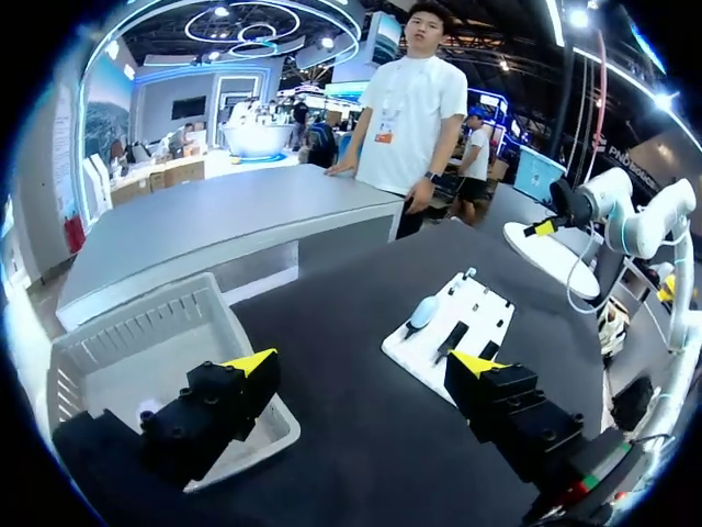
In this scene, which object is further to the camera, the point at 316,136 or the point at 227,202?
the point at 316,136

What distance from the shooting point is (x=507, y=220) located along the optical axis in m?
1.328

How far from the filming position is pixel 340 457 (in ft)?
0.576

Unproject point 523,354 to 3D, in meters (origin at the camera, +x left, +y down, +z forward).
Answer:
(-0.296, 0.156, 0.325)

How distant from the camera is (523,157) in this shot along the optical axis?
1.165 metres

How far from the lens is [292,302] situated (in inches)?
13.73

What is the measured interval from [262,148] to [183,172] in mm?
2123

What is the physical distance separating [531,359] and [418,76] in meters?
1.018

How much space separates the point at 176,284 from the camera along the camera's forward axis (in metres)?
0.230

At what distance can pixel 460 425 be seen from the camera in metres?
0.216

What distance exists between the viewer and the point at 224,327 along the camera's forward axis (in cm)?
23.5

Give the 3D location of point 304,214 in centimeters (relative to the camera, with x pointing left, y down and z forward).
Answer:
(16.1, -15.3, 62.7)

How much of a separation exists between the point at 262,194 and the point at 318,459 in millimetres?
770

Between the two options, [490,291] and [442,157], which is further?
[442,157]

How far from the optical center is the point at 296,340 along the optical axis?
0.292m

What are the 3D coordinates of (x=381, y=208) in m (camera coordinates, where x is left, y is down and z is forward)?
(-0.069, -0.213, 0.790)

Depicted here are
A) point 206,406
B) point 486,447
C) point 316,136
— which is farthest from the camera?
point 316,136

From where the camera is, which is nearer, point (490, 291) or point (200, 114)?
point (490, 291)

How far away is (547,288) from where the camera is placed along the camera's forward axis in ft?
1.771

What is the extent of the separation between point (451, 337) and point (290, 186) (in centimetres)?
79.2

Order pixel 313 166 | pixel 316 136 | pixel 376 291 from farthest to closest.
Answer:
pixel 316 136
pixel 313 166
pixel 376 291

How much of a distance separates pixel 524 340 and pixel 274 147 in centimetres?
475.2

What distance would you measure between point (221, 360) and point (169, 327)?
97 mm
